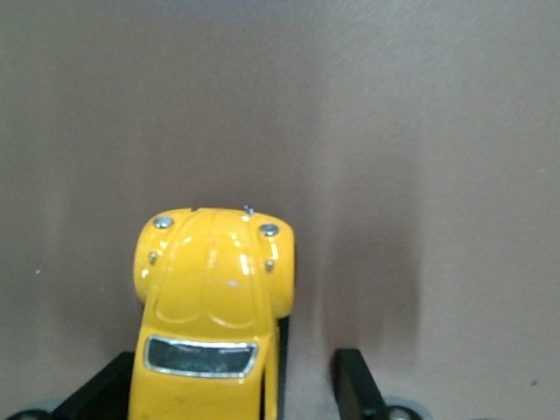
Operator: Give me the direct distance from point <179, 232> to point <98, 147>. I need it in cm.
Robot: 5 cm
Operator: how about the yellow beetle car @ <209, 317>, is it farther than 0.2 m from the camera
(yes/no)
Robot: no
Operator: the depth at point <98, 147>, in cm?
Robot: 15 cm
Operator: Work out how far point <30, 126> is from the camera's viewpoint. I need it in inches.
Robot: 6 in
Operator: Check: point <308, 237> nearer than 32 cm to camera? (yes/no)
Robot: yes
